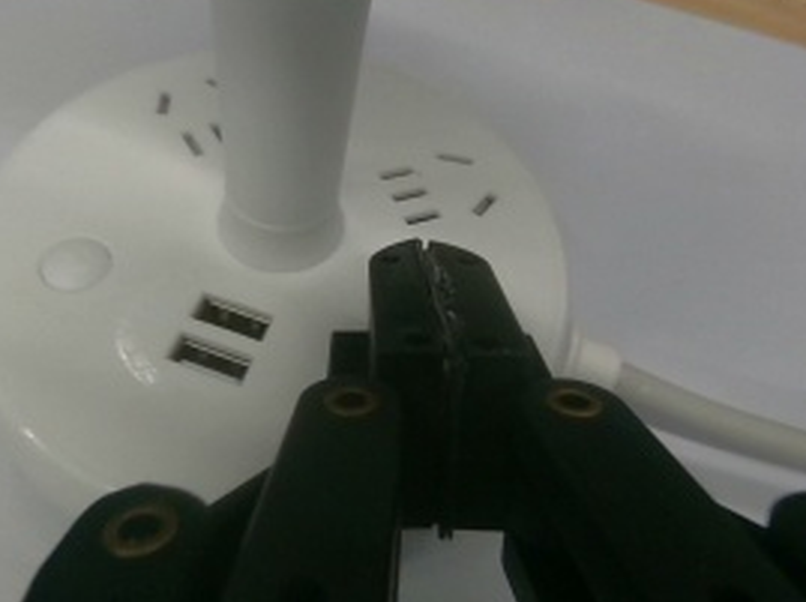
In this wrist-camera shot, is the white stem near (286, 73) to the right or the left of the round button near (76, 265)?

right

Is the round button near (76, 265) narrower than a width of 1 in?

yes

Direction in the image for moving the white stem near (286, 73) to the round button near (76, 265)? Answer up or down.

down

